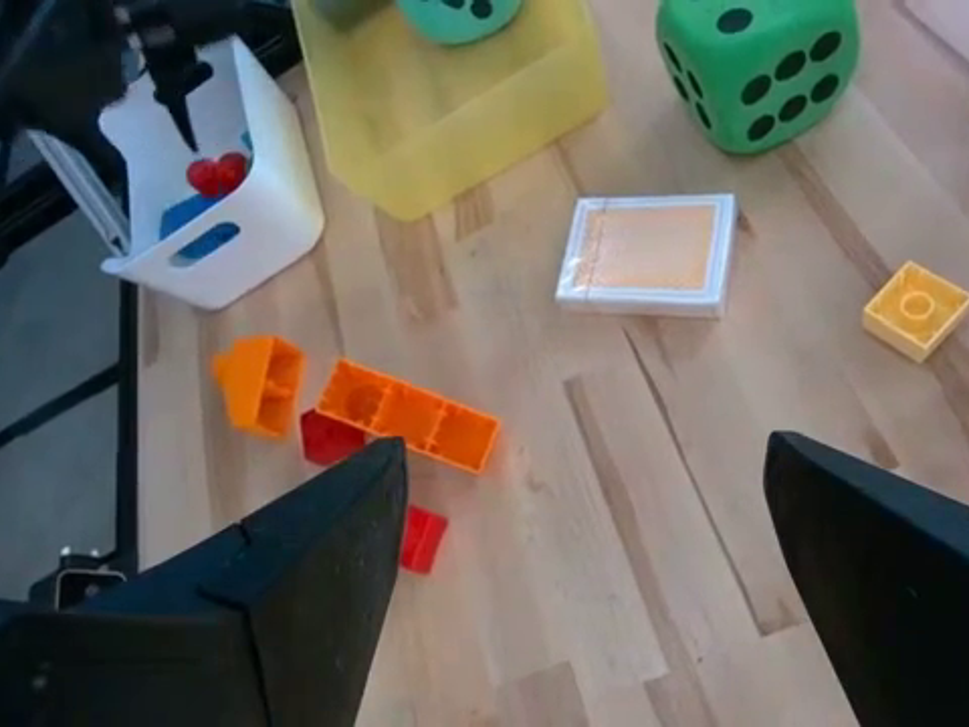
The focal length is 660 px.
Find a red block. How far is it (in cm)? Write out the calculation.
Location: (426, 524)
Endpoints: (410, 570), (430, 511)
Apparent size = √((430 - 410)² + (570 - 511)²) = 62 px
True size ≈ 3.2 cm
Depth = focal length · true size / apparent size = 660 · 3.2 / 62 = 34.1 cm
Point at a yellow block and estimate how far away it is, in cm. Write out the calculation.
Location: (915, 312)
Endpoints: (892, 346), (937, 277)
Apparent size = √((937 - 892)² + (346 - 277)²) = 82 px
True size ≈ 3.6 cm
Depth = focal length · true size / apparent size = 660 · 3.6 / 82 = 29.0 cm
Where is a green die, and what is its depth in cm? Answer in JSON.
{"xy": [758, 53], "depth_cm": 31.2}
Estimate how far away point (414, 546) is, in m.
0.34
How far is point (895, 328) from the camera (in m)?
0.29
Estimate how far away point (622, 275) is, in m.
0.36
